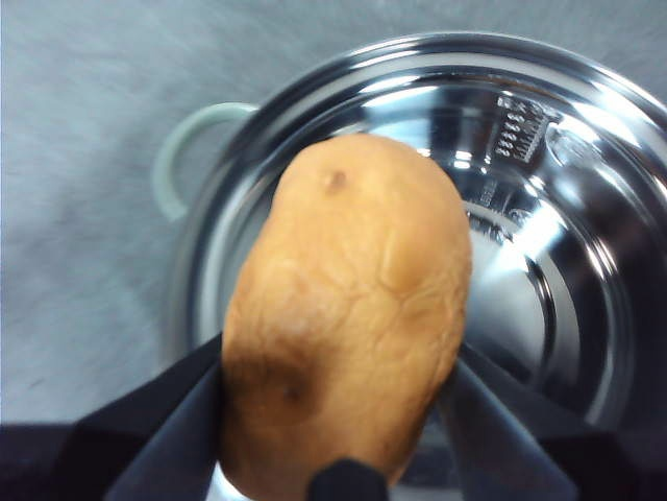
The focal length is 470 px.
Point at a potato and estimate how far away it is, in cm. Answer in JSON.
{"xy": [344, 323], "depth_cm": 8.4}
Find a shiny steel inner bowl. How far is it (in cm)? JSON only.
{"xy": [549, 145], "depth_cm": 23.5}
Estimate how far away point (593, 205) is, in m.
0.238
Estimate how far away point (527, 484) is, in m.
0.081
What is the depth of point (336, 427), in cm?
8.6
